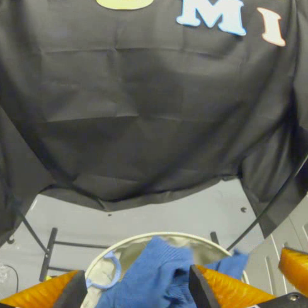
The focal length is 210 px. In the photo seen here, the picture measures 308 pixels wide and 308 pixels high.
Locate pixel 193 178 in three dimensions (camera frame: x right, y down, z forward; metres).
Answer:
(0.247, 0.165, 1.220)

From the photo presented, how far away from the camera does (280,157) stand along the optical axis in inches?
43.34

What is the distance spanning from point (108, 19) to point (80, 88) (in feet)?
1.27

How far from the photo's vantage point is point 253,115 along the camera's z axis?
1.02 m

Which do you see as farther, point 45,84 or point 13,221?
point 13,221

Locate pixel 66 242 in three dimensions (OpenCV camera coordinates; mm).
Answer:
(-480, 554, 936)

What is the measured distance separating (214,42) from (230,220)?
3.655 feet

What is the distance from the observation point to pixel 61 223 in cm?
103.9

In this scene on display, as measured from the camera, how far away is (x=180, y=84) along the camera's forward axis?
856 millimetres

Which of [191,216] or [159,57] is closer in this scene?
[159,57]

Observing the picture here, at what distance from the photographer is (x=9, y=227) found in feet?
2.94

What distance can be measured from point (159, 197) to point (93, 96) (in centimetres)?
77.6

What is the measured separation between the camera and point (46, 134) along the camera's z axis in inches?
35.43

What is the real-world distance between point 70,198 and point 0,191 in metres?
0.46

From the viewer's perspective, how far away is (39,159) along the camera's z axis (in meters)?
1.04

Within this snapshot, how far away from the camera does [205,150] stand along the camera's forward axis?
43.67 inches

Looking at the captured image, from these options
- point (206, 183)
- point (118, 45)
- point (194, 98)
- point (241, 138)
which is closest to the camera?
point (118, 45)

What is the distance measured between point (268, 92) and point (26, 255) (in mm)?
1696

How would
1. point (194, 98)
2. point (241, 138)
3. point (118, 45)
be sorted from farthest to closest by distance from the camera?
point (241, 138) > point (194, 98) > point (118, 45)

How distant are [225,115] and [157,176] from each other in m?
0.55

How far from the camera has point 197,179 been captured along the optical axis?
4.067 feet

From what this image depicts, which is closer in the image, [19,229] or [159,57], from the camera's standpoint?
[159,57]

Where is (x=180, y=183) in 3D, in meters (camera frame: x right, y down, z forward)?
(0.165, 0.205, 1.224)
